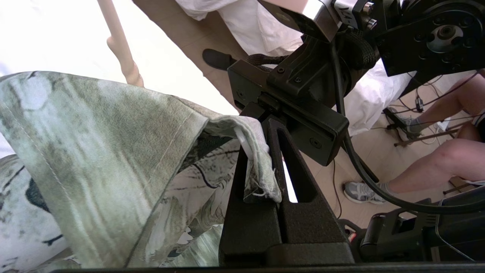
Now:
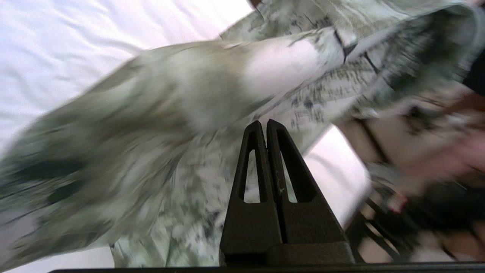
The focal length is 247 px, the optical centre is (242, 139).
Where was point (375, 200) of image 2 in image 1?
hidden
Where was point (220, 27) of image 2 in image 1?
hidden
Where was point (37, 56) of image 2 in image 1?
out of view
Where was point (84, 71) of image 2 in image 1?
out of view
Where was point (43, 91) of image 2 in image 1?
out of view
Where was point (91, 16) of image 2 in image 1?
out of view
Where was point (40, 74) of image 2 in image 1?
out of view
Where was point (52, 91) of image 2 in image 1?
out of view
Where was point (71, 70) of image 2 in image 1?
out of view
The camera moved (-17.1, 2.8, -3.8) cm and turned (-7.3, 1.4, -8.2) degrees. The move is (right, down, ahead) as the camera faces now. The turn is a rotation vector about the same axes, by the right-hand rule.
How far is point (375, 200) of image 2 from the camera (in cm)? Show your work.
Match in image 1: hidden, so can't triangulate
Depth ≈ 58.3 cm
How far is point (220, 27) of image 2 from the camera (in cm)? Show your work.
Match in image 1: hidden, so can't triangulate
Depth ≈ 55.3 cm
